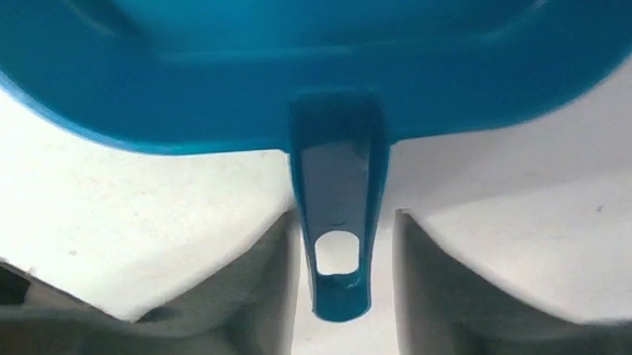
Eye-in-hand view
The side-to-side move that centers the gripper on the blue dustpan is 0.2 inches to the left.
